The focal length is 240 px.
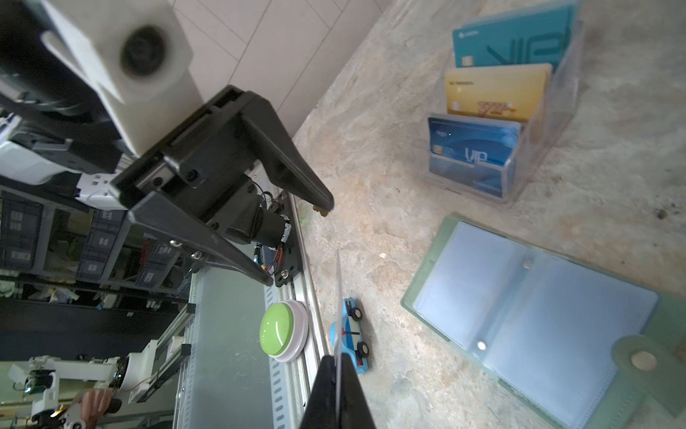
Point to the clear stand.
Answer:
(567, 74)

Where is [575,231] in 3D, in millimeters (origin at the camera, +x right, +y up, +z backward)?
(188, 0, -185)

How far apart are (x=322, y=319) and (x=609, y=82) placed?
36.7 cm

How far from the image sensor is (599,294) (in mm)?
162

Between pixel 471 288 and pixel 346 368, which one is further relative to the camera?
pixel 471 288

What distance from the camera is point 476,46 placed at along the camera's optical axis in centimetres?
21.9

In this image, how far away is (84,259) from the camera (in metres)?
2.185

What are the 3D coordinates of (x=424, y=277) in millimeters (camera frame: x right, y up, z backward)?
(98, -46, -253)

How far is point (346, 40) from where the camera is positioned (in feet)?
1.797

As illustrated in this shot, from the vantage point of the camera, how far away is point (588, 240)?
17.9cm

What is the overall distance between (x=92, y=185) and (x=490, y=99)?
51.0cm

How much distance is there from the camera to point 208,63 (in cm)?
52.1

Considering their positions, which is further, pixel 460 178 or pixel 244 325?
pixel 244 325

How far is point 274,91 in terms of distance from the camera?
0.588 meters

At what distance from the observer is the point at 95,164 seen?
0.659ft

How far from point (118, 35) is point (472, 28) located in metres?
0.259

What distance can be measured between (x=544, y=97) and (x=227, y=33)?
0.566m

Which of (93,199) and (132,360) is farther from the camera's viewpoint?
(132,360)
